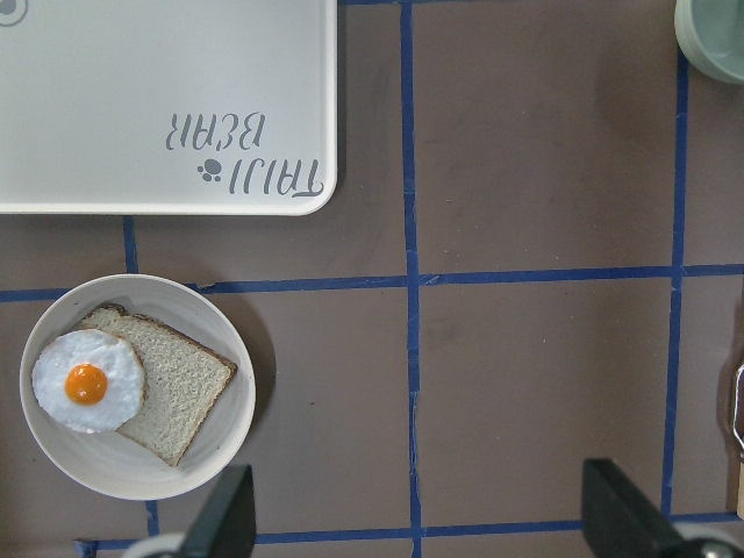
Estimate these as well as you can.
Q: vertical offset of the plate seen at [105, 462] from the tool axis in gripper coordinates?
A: Down: 14.0 cm.
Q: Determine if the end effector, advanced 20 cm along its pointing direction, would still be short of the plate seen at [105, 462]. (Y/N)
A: Y
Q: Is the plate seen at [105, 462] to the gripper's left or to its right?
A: Left.
